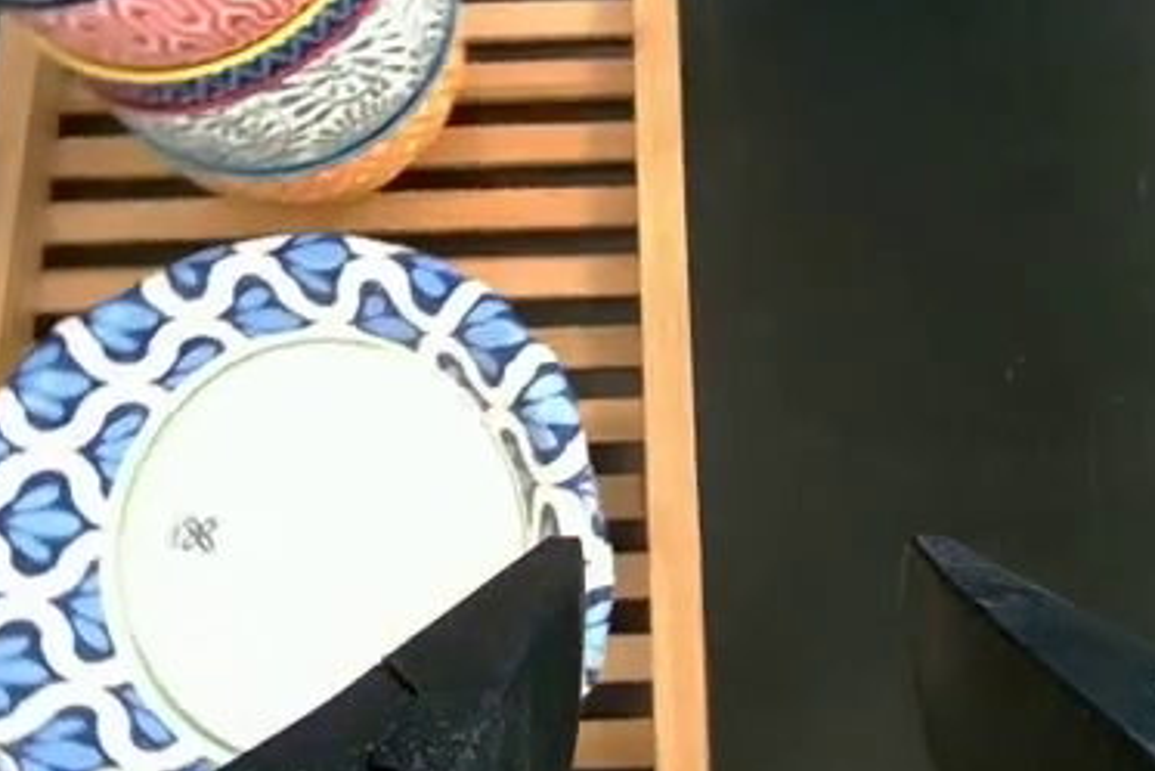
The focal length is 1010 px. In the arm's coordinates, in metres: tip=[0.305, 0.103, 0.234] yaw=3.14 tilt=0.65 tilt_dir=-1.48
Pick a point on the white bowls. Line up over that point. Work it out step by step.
White bowls: pixel (261, 537)
Going straight down, the gripper lands at: (757, 676)
Gap right in the image ≈ -0.154 m
Gap up in the image ≈ 0.040 m
Image right, in the arm's axes = (cos(yaw), sin(yaw)) = (cos(3.14), sin(3.14)) = (-1.000, 0.002)
Image up, in the arm's axes = (-sin(yaw), cos(yaw)) = (-0.002, -1.000)
Move = gap right * image right + gap up * image up = -0.154 * (-1.000, 0.002) + 0.040 * (-0.002, -1.000) = (0.154, -0.040) m
Goal = tip + move = (0.305, 0.103) + (0.154, -0.040) = (0.459, 0.063) m
Distance to move = sqrt(0.154^2 + (-0.040)^2) = 0.159 m
Lined up to begin with (within 0.02 m)? 0.159 >= 0.02, so no
